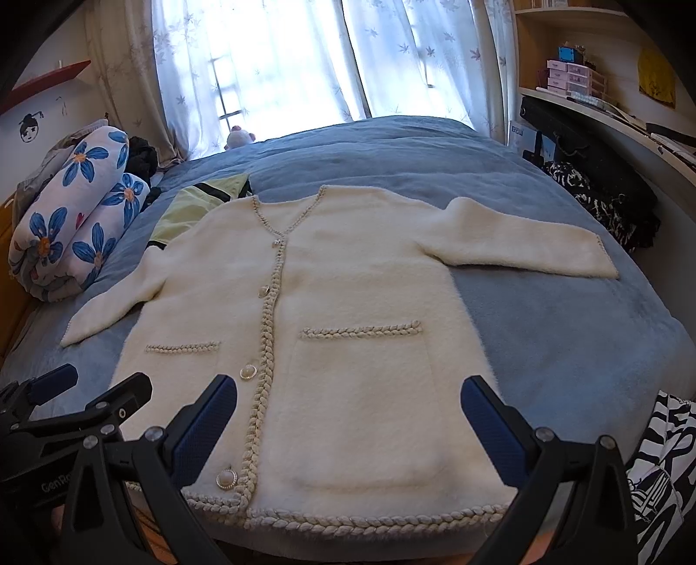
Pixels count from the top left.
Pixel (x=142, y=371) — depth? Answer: approximately 0.293 meters
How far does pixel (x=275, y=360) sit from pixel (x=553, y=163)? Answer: approximately 1.240 meters
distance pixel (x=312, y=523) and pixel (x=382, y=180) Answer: approximately 0.659 meters
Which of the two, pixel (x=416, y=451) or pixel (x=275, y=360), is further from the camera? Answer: pixel (x=275, y=360)
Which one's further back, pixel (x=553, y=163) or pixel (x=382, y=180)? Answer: pixel (x=553, y=163)
